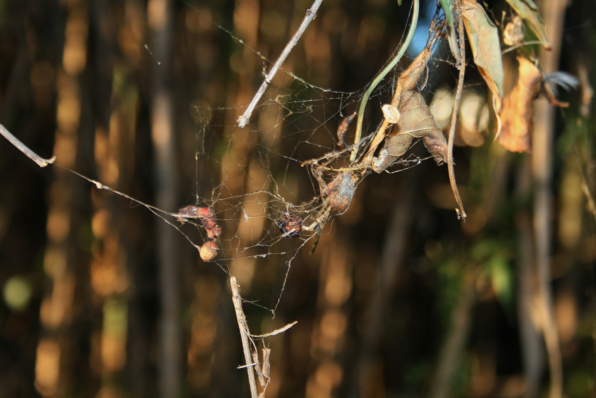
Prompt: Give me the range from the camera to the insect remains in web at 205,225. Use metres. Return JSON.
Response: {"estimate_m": 0.171}

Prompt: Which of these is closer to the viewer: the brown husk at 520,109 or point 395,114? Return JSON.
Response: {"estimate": "point 395,114"}

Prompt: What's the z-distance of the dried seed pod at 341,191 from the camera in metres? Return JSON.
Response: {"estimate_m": 0.158}

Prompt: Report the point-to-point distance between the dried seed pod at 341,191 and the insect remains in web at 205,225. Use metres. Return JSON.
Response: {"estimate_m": 0.052}

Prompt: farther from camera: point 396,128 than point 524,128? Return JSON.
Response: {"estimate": false}

